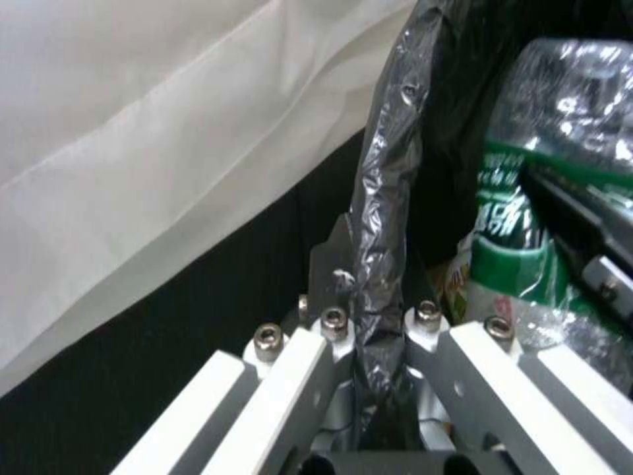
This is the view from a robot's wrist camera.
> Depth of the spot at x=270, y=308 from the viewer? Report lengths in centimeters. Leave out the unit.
20.7
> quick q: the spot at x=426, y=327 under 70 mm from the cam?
nope
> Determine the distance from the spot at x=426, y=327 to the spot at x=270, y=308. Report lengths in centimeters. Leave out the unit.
13.0
